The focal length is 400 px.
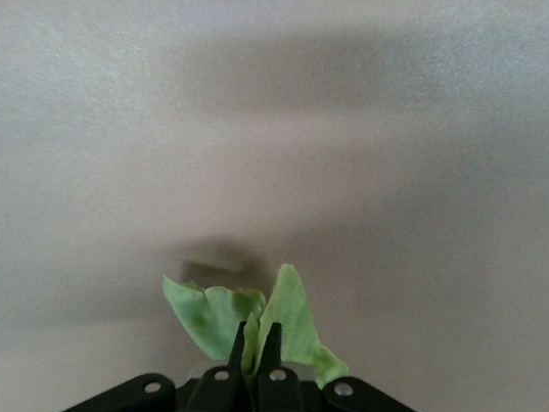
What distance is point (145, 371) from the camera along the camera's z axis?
0.221 m

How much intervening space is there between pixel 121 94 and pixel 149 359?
14.0 cm

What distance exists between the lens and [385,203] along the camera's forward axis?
200mm

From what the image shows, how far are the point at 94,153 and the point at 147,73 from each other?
1.75 inches

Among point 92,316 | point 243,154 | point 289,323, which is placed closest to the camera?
point 289,323

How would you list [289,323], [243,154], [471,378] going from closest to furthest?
[289,323] → [243,154] → [471,378]

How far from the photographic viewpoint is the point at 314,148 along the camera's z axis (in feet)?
0.620

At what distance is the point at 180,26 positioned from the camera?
169 millimetres

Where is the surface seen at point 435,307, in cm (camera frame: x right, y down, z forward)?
(9.1, 5.7, 22.1)

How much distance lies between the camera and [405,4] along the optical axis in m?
0.172

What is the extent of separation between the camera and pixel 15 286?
20.0 cm

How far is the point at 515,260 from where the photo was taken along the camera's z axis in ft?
0.707

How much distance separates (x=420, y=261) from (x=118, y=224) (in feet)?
0.515

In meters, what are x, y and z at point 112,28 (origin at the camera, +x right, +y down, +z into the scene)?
(-0.068, -0.075, 0.167)

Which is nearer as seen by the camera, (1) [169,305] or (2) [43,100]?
(2) [43,100]

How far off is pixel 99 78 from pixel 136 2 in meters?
0.035

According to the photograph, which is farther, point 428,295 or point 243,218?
point 428,295

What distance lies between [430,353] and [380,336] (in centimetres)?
3.5

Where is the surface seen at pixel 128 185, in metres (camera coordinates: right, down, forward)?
(-0.069, -0.010, 0.188)

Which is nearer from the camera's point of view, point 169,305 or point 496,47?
point 496,47

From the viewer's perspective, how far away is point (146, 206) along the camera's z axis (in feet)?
0.630

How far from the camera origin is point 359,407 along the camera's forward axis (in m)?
0.101

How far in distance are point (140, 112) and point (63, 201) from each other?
5.7cm
